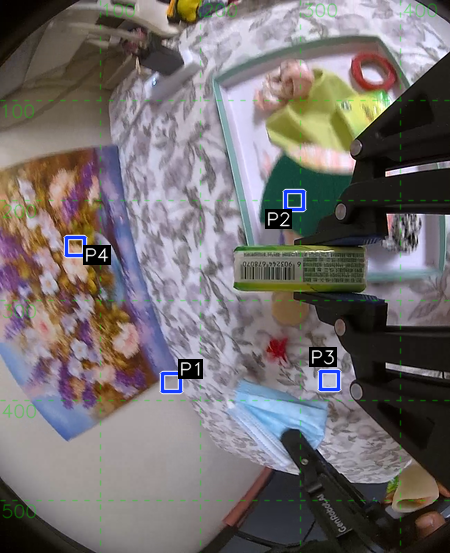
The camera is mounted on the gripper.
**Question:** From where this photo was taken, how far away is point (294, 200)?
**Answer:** Around 172 mm.

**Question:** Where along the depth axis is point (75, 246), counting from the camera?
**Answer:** Around 320 mm.

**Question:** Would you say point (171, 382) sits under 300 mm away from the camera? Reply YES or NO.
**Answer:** NO.

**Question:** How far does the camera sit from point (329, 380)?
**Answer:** Around 301 mm.

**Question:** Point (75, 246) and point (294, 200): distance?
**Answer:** Around 404 mm.

